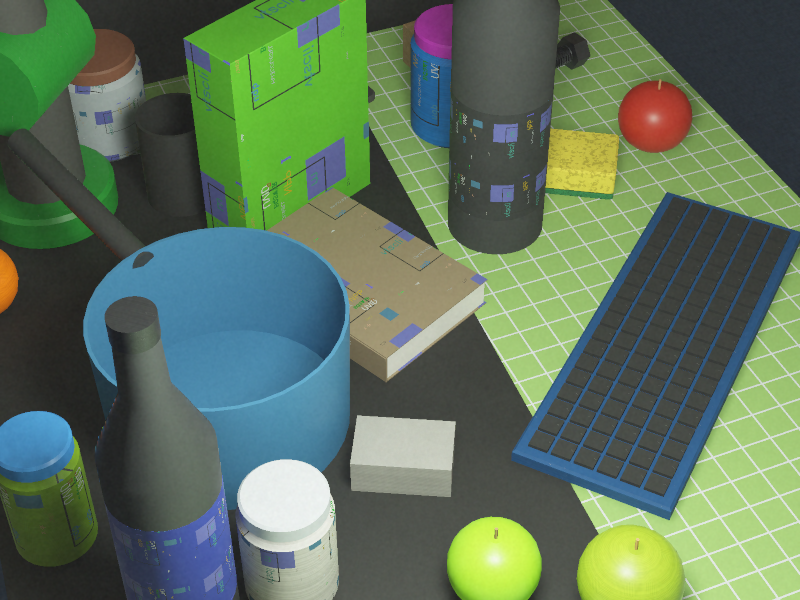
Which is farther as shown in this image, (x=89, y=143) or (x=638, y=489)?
(x=89, y=143)

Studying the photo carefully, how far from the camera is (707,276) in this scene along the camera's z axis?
125.3cm

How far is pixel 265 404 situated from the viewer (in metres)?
1.02

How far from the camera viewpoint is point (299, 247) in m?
1.14

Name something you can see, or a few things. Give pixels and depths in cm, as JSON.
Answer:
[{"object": "box", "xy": [279, 107], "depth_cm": 122.0}, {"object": "block", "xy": [403, 456], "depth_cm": 108.6}]

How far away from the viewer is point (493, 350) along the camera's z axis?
3.976 ft

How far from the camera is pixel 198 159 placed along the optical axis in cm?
130.6

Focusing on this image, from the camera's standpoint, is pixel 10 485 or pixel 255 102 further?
pixel 255 102

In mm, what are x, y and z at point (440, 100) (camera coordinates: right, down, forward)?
(39, -191, 1372)

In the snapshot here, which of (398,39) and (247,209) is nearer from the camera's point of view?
(247,209)

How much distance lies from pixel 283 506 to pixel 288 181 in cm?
40.3

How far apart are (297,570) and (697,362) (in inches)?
15.65

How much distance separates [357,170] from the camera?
1.35 meters

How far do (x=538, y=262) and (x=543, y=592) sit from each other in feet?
1.17

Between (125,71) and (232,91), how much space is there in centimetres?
22.3

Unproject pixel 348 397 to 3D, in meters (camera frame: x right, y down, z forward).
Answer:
(-0.041, 0.077, 1.127)

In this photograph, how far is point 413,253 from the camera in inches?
49.58

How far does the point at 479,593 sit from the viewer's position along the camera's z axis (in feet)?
3.24
